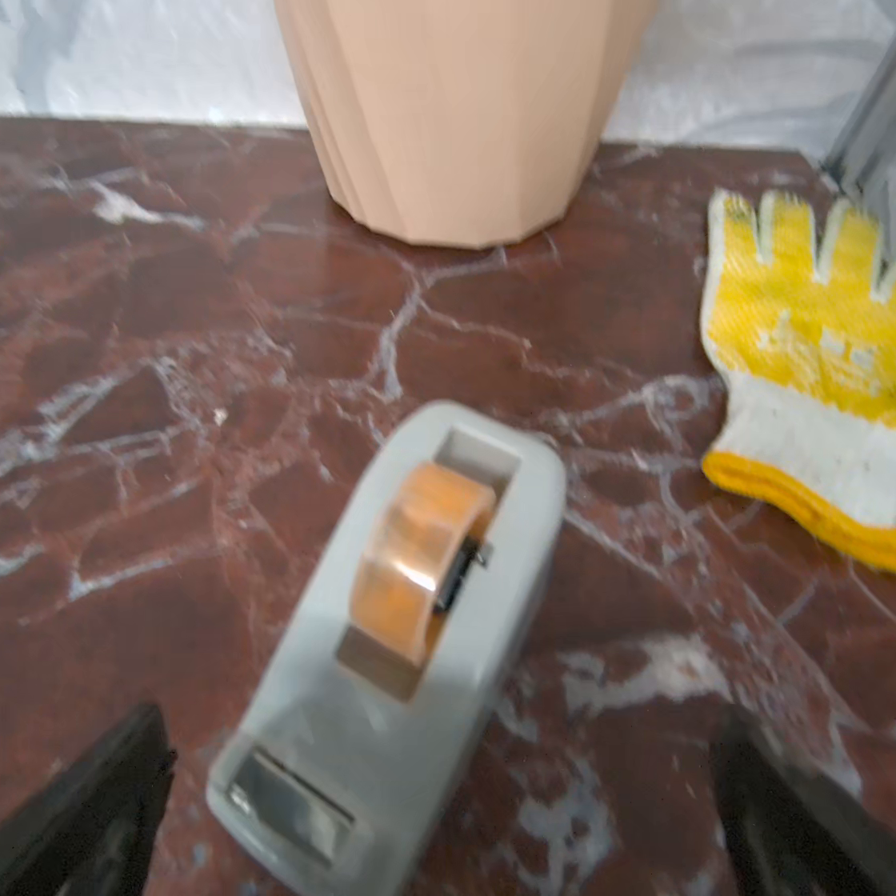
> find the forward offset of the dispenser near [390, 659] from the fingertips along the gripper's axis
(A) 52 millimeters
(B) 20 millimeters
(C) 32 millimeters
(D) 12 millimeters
C
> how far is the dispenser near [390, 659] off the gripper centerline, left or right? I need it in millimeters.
Left 12 millimeters
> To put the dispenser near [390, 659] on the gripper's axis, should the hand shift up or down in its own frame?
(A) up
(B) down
B
